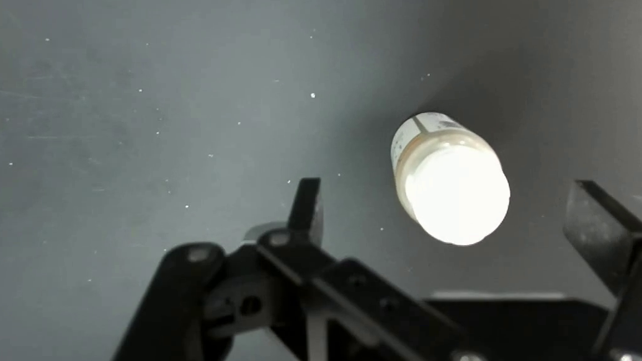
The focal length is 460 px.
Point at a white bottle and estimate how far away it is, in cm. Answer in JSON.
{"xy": [451, 183], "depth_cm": 19.1}
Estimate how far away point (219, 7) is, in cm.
28.6
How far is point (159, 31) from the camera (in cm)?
29.0
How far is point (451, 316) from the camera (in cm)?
8.8
